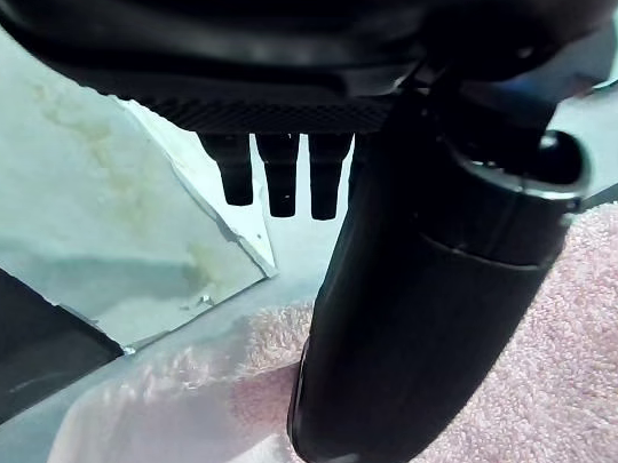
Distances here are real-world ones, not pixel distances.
distance between the spot at pixel (x=489, y=346) and the spot at pixel (x=285, y=132): 60 mm
the spot at pixel (x=482, y=232) distance from viewpoint: 52 mm
the spot at pixel (x=547, y=415) camera depth: 119 mm
